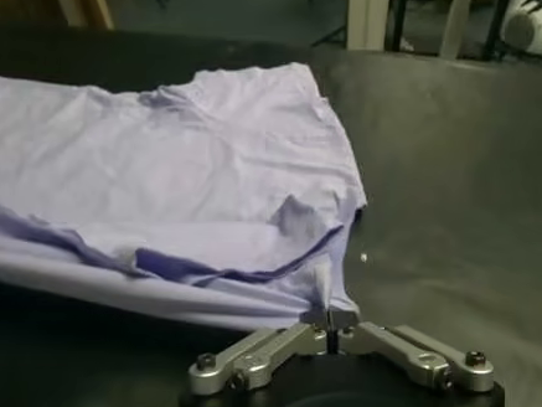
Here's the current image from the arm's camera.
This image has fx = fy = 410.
**I need to know: is the spot at column 213, row 197 nearer the camera than the spot at column 261, row 32 is?
A: No
B: Yes**
B

**I need to know: is the spot at column 186, row 17 nearer the camera than the spot at column 497, row 31 is?
A: No
B: Yes**
A

**I need to know: is the spot at column 185, row 56 nearer the camera than the spot at column 187, row 330 is?
A: Yes
B: No**
B

**distance camera the spot at column 447, row 3
A: 4.42 m
B: 3.07 m
C: 2.13 m**
B

